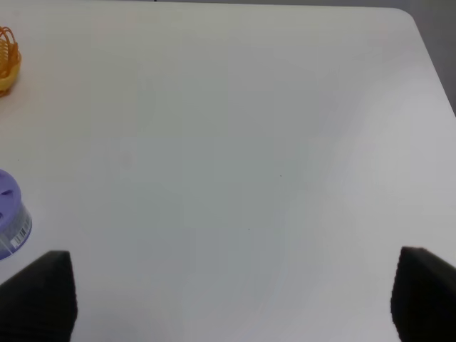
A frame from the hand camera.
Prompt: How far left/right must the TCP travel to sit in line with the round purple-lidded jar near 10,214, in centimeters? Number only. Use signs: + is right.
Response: -17.3

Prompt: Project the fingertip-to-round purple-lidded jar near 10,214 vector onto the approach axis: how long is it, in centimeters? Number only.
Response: 22.0

